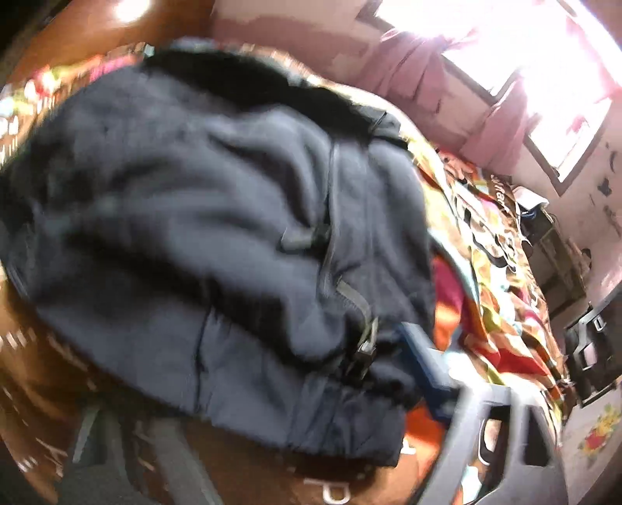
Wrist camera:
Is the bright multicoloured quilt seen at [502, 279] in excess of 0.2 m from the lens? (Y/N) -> Y
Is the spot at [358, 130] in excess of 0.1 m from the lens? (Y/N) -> Y
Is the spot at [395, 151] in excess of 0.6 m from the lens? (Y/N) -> N
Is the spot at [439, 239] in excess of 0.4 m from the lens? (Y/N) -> N
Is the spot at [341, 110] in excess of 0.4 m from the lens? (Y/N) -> N
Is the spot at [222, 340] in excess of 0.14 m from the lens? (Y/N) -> N
